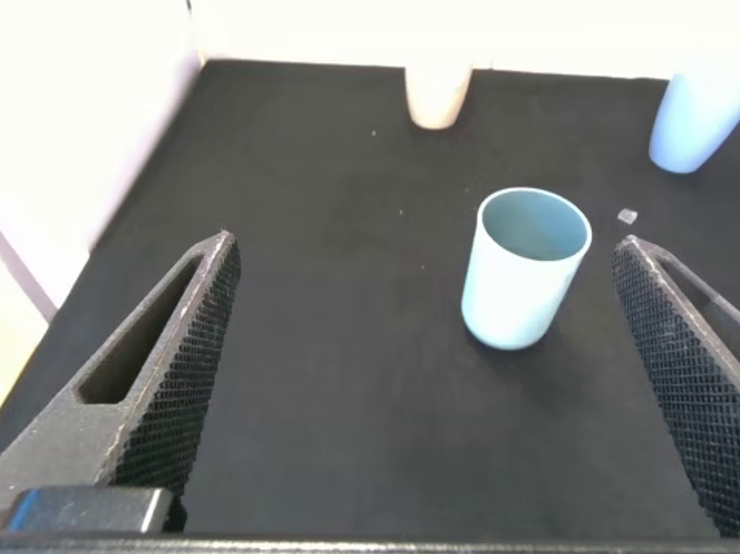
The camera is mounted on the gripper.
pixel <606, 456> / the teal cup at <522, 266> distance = 13.3 cm
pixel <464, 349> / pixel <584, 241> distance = 11.6 cm
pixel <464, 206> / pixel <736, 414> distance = 41.0 cm
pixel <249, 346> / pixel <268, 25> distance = 48.5 cm
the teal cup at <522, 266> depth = 29.3 cm
